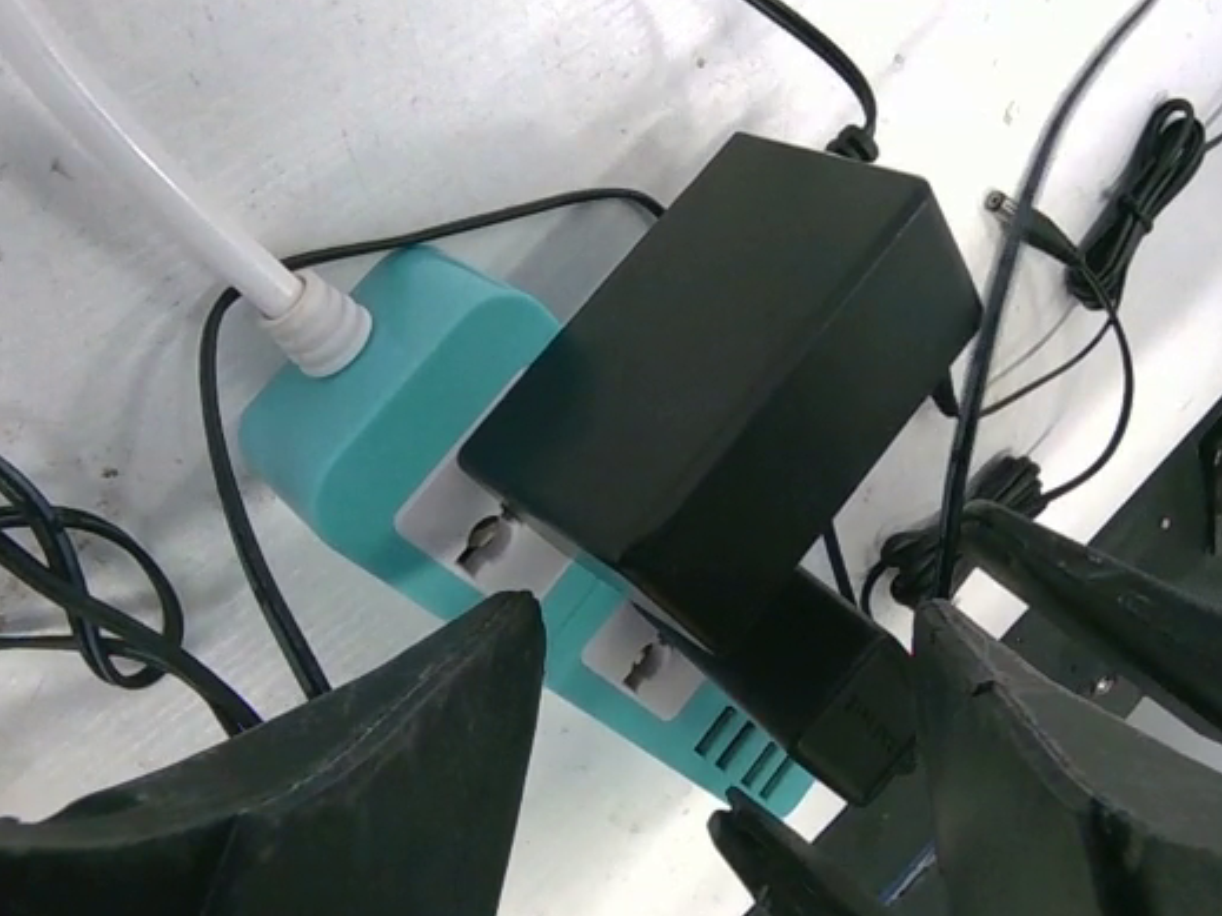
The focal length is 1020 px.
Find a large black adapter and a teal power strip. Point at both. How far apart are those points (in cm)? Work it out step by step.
Large black adapter: pixel (679, 446), depth ≈ 13.8 cm
Teal power strip: pixel (352, 439), depth ≈ 14.7 cm
Difference across the image ≈ 4.8 cm
Depth difference = 14.7 - 13.8 = 0.9 cm
Total distance = √(difference across the image² + depth difference²) = √(4.8² + 0.9²) = 4.9 cm
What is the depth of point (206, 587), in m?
0.171
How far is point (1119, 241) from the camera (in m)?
0.300
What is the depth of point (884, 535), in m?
0.293
